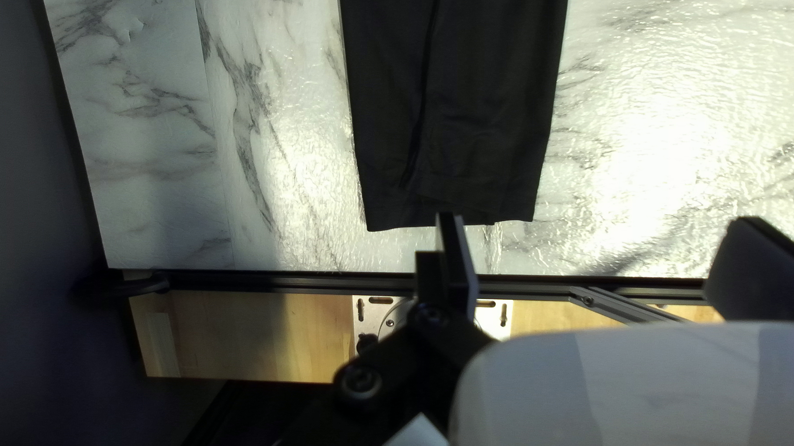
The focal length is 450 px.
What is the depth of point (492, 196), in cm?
47.1
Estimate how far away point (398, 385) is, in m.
0.098
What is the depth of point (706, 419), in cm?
6.7
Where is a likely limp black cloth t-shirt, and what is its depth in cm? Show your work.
Location: (453, 59)
Opposite edges: (352, 115), (551, 115)
Apparent size = 551 - 352 = 199 px
Actual size ≈ 19.6 cm
Depth = focal length × actual size / apparent size = 450 × 19.6 / 199 = 44.3 cm
